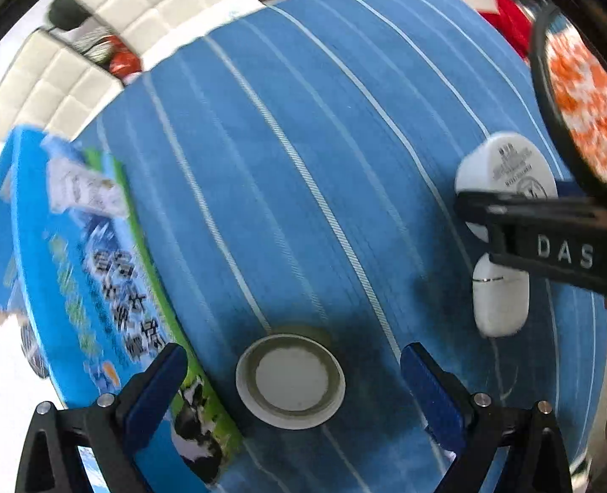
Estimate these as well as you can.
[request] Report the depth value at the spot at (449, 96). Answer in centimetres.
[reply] Roughly 16.1 cm from the viewpoint.
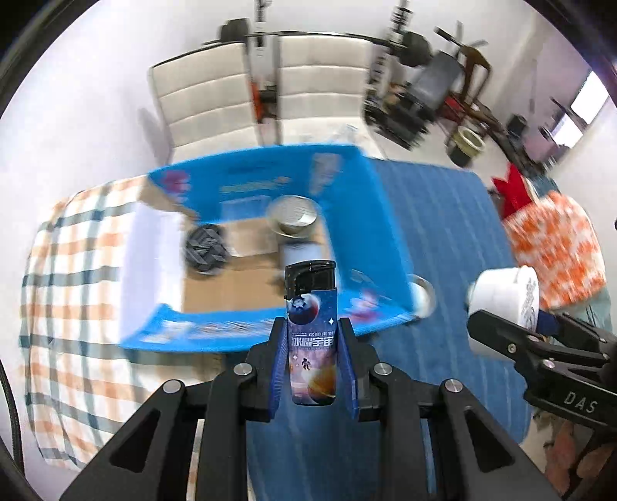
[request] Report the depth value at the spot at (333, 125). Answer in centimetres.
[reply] Roughly 96.5 cm from the viewpoint.
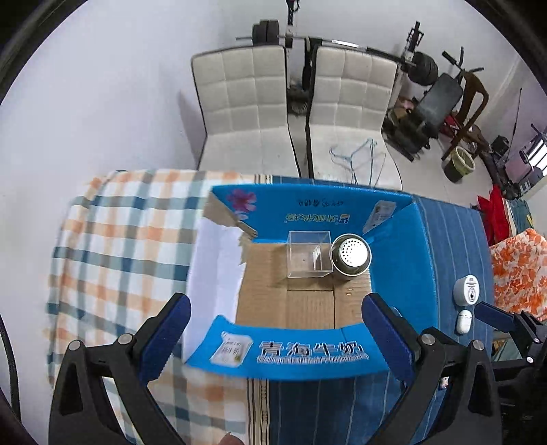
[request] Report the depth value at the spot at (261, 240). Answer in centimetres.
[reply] Roughly 41.5 cm from the viewpoint.
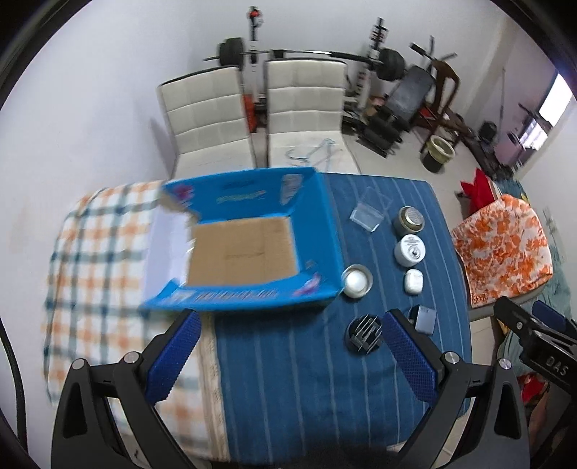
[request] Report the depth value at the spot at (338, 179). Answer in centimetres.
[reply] Roughly 59.6 cm from the viewpoint.
